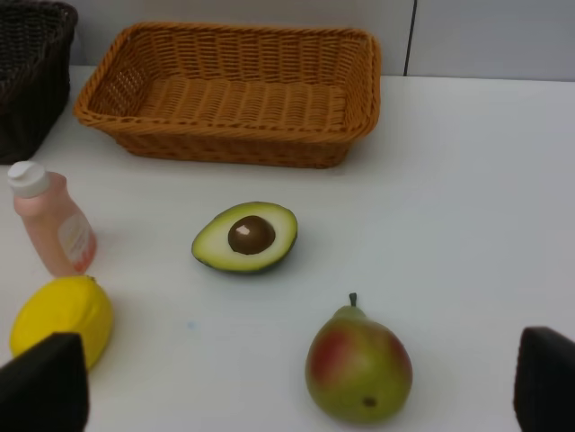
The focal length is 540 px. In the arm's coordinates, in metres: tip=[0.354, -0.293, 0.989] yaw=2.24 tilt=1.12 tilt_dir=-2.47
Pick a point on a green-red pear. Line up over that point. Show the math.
Green-red pear: pixel (360, 368)
Going straight down, the gripper lands: below the picture
Offset right in the picture ≈ 0.041 m
Offset up in the picture ≈ 0.103 m
Picture right, in the arm's axes = (cos(yaw), sin(yaw)) = (cos(2.24), sin(2.24)) = (-0.620, 0.784)
Picture up, in the arm's axes = (-sin(yaw), cos(yaw)) = (-0.784, -0.620)
Move = offset right × picture right + offset up × picture up = 0.041 × (-0.620, 0.784) + 0.103 × (-0.784, -0.620) = (-0.106, -0.032) m
New position = tip + move = (0.354, -0.293) + (-0.106, -0.032) = (0.248, -0.325) m
Distance to move = √((-0.106)² + (-0.032)²) = 0.111 m
Lined up before moving (within 0.02 m)? 0.111 ≥ 0.02, so no
